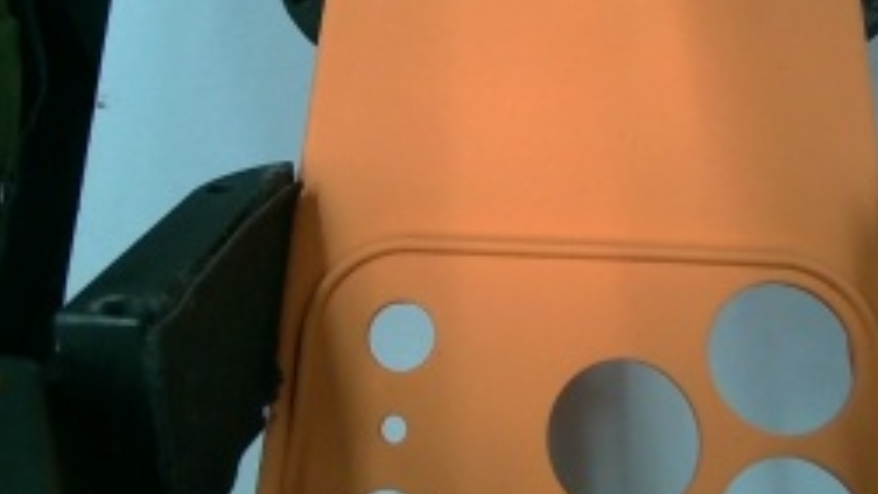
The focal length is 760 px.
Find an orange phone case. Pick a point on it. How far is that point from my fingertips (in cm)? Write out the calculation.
Where the fingertips would meet: at (571, 195), depth ≈ 11.2 cm
Orange phone case: at (596, 159), depth ≈ 8.6 cm
Ahead = object depth − fingertip depth = 8.6 − 11.2 = -2.6 cm
Right of the fingertips ≈ 0.1 cm
Down from the fingertips ≈ -0.6 cm
Total distance = √(ahead² + right² + down²) = √((-2.6)² + 0.1² + (-0.6)²) = 2.7 cm
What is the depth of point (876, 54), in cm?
18.2
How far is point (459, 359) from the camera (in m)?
0.077
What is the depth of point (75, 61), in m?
0.242
